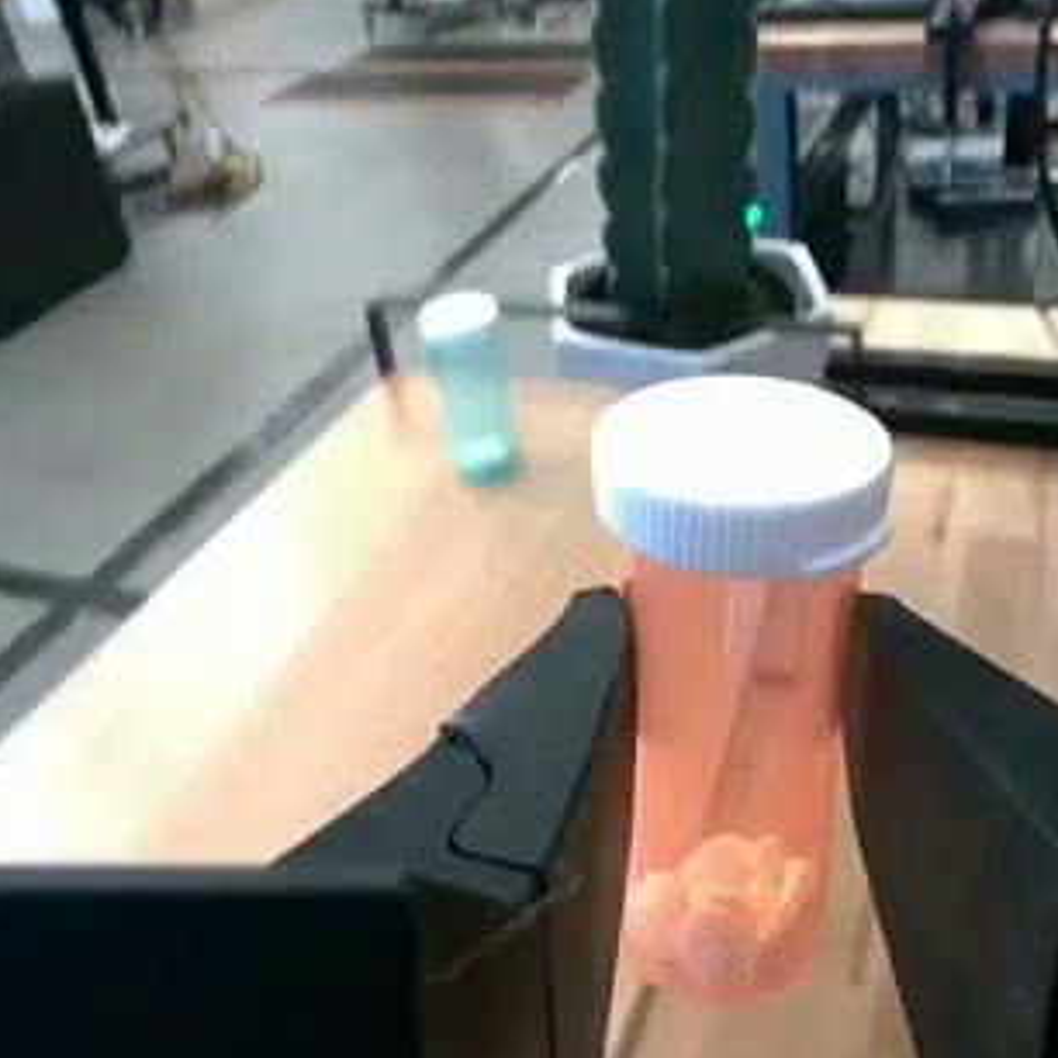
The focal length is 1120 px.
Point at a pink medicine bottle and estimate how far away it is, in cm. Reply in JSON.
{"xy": [741, 461], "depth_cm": 9.6}
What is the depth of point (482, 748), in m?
0.072
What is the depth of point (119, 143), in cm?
398.0
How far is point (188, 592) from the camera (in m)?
0.354
